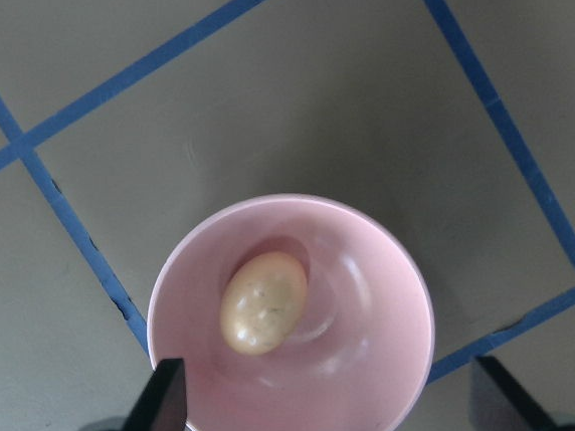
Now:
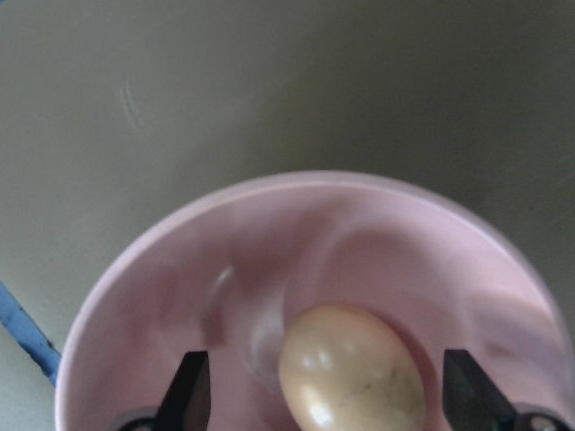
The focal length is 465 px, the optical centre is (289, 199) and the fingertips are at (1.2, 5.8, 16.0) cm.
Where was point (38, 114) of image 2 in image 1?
[137, 156]
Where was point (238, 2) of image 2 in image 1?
[257, 97]
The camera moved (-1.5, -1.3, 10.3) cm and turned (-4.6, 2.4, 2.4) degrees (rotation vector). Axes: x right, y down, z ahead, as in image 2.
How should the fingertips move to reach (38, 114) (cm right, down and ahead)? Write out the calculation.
Match in image 1: (137, 156)
Lens distortion: small
Without the rotation = (137, 156) rotated by (4.6, -2.4, -2.4) degrees = (111, 124)
Shift in x = 111 - 38 = 73 px
Pixels from centre = 111 - 289 = -178 px
Depth = (focal length * move right - pixels from centre * move ahead) / shift = (465 * (-1.5) - (-178) * 10.3) / 73 = (-697.5 - (-1833.4)) / 73 = 1135.9 / 73 = 15.6 cm
Right of the camera = (x - centre x) * depth / focal length = (38 - 289) * 15.6 / 465 = -8.4 cm
Down from the camera = (y - centre y) * depth / focal length = (114 - 199) * 15.6 / 465 = -2.9 cm
Offset = (right, down, depth) - fingertips = (-8.4, -2.9, 15.6) - (1.2, 5.8, 16.0) = (-9.6, -8.7, -0.4) cm
If I closed now, would that point be between the fingertips? no
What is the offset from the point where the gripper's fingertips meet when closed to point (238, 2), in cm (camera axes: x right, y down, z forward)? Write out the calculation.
Match in image 1: (257, 97)
Lens distortion: small
Without the rotation = (257, 97) rotated by (4.6, -2.4, -2.4) degrees = (231, 58)
Shift in y = 58 - 2 = 56 px
Pixels from centre = 58 - 199 = -141 px
Depth = (focal length * move down - pixels from centre * move ahead) / shift = (465 * (-1.3) - (-141) * 10.3) / 56 = (-604.5 - (-1452.3)) / 56 = 847.8 / 56 = 15.1 cm
Right of the camera = (x - centre x) * depth / focal length = (238 - 289) * 15.1 / 465 = -1.7 cm
Down from the camera = (y - centre y) * depth / focal length = (2 - 199) * 15.1 / 465 = -6.4 cm
Offset = (right, down, depth) - fingertips = (-1.7, -6.4, 15.1) - (1.2, 5.8, 16.0) = (-2.9, -12.2, -0.9) cm
If I closed now, would that point be between the fingertips? no
